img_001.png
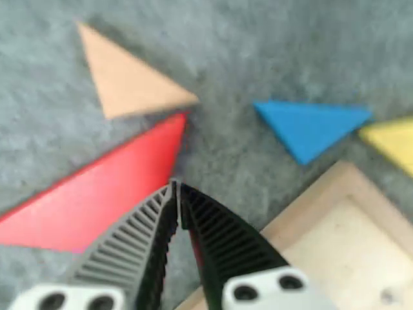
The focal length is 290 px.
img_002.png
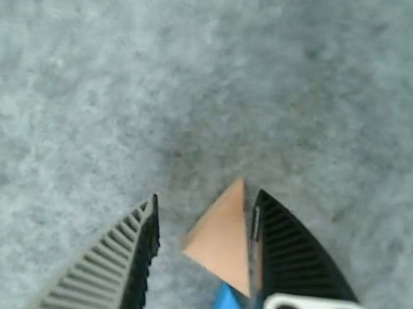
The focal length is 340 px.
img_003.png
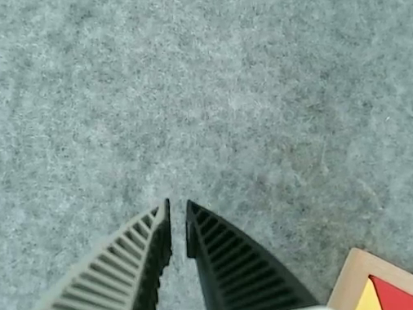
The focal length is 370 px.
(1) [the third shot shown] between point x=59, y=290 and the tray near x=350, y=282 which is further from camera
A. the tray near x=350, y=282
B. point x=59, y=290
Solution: A. the tray near x=350, y=282
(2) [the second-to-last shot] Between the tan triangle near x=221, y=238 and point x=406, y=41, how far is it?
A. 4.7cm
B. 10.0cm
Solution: B. 10.0cm
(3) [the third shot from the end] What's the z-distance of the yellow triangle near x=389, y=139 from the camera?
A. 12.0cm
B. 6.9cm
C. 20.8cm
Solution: A. 12.0cm
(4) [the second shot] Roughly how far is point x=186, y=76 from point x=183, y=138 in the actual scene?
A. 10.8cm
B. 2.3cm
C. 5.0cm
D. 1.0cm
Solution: B. 2.3cm
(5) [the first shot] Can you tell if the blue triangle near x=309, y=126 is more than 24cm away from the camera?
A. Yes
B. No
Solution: B. No
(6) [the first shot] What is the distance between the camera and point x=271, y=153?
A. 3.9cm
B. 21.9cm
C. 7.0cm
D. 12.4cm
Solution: D. 12.4cm
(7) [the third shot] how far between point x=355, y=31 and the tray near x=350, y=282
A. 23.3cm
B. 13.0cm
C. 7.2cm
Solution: B. 13.0cm
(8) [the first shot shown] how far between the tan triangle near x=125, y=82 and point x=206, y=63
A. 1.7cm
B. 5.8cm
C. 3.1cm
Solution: C. 3.1cm
